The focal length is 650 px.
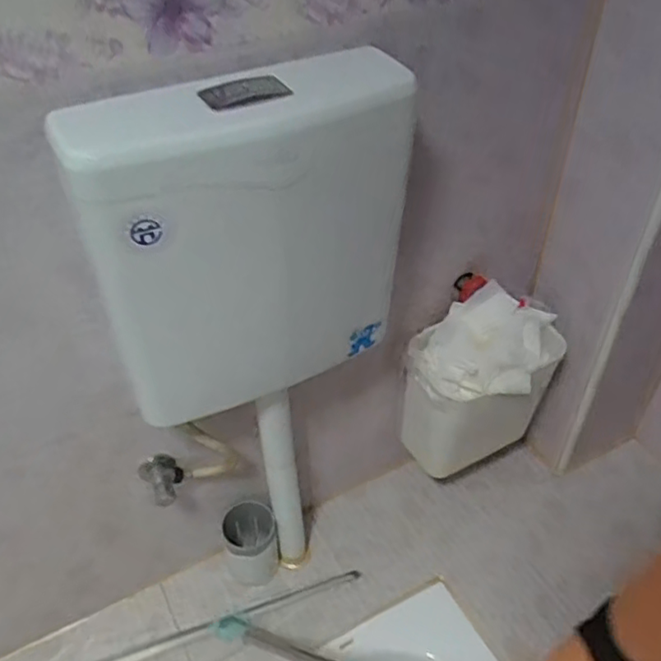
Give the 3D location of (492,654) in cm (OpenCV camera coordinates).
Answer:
(26.8, 53.7, 107.3)

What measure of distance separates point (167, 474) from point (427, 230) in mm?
546

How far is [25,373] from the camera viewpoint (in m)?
0.786

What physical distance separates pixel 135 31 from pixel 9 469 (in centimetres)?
59.6

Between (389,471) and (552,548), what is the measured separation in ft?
1.190

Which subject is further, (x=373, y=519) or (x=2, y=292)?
(x=373, y=519)

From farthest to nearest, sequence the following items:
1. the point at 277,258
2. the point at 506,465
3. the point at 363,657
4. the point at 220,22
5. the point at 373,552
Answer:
the point at 506,465 > the point at 373,552 > the point at 363,657 > the point at 277,258 > the point at 220,22

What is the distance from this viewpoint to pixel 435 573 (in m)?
1.201

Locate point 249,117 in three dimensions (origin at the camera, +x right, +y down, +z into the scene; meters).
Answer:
(-0.080, -0.209, 0.635)

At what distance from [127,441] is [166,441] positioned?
5.6 cm

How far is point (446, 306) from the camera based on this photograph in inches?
44.58

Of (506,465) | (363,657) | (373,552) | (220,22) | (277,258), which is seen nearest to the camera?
(220,22)

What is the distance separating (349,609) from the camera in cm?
112.3

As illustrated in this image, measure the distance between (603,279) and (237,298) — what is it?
994mm

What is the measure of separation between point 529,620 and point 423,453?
33.5cm

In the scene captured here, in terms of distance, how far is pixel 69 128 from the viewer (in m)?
0.568

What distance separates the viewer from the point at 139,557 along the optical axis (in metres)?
1.107

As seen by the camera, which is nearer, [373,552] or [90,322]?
[90,322]

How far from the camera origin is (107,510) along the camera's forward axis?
1.013 meters

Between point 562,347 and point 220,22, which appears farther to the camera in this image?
point 562,347

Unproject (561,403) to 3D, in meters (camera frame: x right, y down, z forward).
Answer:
(0.461, 0.145, 1.292)

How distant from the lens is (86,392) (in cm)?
86.2

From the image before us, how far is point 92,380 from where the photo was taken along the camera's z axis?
2.785 ft
